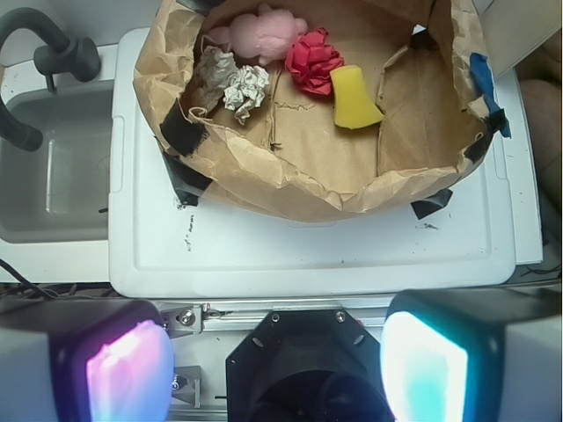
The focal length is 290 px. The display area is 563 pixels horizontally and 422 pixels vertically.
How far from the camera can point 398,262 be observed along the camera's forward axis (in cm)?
28.7

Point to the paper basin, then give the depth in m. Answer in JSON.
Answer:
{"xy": [290, 189], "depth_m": 0.172}

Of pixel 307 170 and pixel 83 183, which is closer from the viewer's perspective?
pixel 307 170

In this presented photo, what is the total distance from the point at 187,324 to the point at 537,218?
1.261 feet

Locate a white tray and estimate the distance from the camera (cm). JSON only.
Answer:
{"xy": [308, 255], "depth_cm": 28.9}

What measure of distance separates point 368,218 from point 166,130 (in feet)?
0.675

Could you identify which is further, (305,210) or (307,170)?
(307,170)

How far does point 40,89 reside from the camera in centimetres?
33.8

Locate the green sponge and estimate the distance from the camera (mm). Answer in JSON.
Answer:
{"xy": [355, 98], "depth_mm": 258}

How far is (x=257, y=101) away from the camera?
10.65 inches

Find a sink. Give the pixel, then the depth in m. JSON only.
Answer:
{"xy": [54, 166], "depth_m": 0.395}

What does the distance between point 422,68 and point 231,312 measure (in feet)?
1.036

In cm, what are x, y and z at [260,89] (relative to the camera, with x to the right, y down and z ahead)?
(-0.6, -11.6, 26.4)

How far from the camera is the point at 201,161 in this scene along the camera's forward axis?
182 mm

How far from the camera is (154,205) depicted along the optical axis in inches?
11.71

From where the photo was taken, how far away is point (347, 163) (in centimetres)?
28.7

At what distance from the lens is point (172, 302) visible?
0.949 feet

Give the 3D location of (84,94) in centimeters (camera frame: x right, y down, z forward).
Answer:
(-22.5, -14.9, 34.1)

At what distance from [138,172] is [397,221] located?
0.890ft

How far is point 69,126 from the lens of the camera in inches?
15.38

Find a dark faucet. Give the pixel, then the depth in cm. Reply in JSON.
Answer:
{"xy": [48, 57], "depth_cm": 29.5}

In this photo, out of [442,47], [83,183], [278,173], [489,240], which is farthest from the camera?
[83,183]
